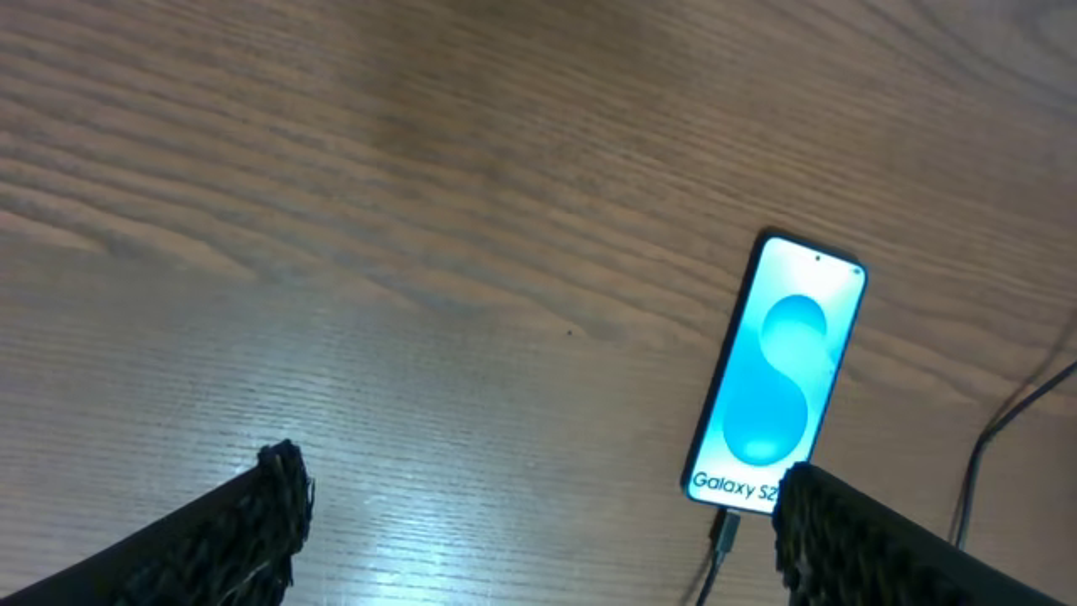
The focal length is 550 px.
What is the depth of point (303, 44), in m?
0.240
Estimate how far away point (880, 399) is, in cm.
34.5
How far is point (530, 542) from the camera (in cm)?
29.7
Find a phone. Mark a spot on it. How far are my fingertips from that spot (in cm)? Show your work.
Where the fingertips would meet: at (536, 497), depth: about 9.5 cm
Phone: at (805, 278), depth: about 31.0 cm
Forward = object depth - fingertip depth = 31.0 - 9.5 = 21.5 cm
Right of the fingertips: about 15.1 cm
Down from the fingertips: about -4.8 cm
Distance = sqrt(forward^2 + right^2 + down^2) = sqrt(21.5^2 + 15.1^2 + (-4.8)^2) = 26.7 cm
